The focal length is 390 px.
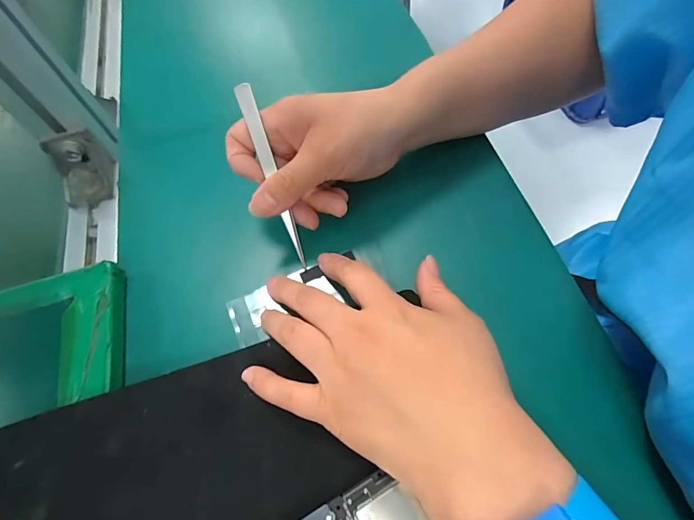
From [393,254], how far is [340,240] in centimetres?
4.0

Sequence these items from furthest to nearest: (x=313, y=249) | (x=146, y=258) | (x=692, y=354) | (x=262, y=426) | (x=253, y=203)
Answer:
1. (x=146, y=258)
2. (x=313, y=249)
3. (x=253, y=203)
4. (x=262, y=426)
5. (x=692, y=354)

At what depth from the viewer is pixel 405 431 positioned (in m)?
0.170

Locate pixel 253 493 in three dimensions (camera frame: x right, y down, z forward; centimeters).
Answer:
(-5.0, 12.5, 20.9)

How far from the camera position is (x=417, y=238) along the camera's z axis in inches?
11.39

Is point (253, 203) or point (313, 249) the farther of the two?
point (313, 249)

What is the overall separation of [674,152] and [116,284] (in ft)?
1.083

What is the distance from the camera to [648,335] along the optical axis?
18.0 centimetres

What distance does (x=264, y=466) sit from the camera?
0.215 metres

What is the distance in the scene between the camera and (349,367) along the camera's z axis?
194mm

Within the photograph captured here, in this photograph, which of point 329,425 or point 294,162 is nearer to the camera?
point 329,425

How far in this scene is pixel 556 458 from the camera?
152 mm

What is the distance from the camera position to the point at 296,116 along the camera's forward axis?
24.0 cm

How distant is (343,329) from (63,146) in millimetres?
264

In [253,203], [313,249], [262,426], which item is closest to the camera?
[262,426]

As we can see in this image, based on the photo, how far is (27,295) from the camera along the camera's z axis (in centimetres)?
25.9

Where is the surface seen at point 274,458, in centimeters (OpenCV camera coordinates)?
(-4.0, 11.0, 21.7)

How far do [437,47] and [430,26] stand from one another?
0.347 feet

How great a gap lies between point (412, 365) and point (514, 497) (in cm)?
6.3

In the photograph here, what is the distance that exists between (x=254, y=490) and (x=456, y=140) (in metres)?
0.272

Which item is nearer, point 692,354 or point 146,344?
point 692,354

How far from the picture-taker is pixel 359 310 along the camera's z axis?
0.215 m

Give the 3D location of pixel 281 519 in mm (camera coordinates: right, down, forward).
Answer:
(-34, 133, 201)
